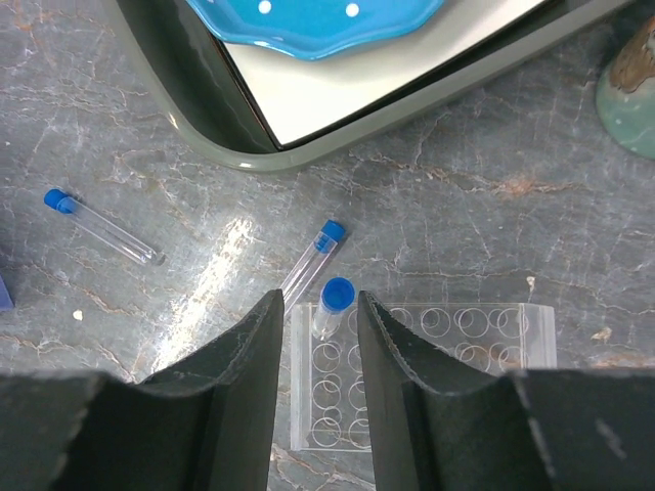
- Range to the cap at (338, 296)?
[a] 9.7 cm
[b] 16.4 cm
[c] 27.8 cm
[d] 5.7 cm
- b
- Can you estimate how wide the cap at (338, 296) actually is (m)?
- 0.015 m
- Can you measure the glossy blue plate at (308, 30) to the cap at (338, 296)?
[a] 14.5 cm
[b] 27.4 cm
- a
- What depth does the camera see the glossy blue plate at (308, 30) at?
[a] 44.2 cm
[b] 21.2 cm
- b
